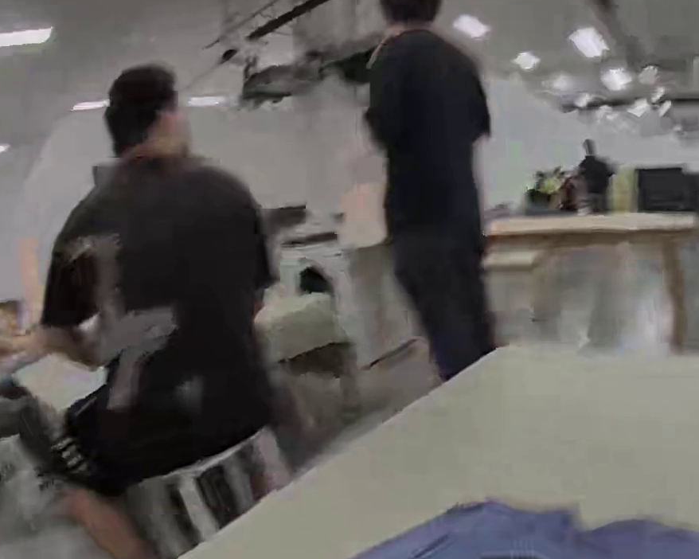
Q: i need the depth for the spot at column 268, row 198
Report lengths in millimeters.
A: Around 7266 millimeters.
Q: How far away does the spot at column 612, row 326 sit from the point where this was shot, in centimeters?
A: Around 240.6 centimeters.
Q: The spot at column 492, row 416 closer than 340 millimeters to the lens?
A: No.
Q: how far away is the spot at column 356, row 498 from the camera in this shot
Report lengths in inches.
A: Around 23.8 inches.
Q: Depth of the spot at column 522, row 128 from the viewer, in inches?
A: Around 269.2 inches.
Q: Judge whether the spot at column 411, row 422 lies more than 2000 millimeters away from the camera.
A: No.
